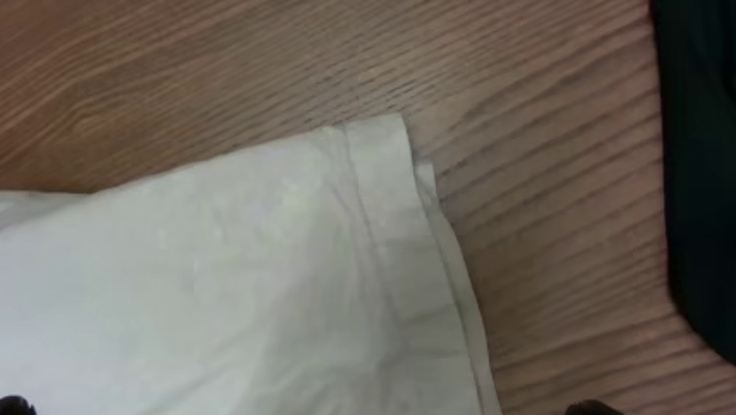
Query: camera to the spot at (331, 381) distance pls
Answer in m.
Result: Roughly 0.277 metres.
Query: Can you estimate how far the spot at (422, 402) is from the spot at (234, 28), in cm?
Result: Straight line: 21.2 centimetres.
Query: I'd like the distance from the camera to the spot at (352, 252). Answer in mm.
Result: Somewhere near 278 millimetres.
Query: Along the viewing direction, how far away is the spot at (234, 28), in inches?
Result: Its depth is about 11.3 inches.
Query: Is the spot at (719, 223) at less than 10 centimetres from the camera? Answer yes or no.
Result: No
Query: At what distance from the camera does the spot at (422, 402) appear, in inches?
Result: About 10.8 inches from the camera.
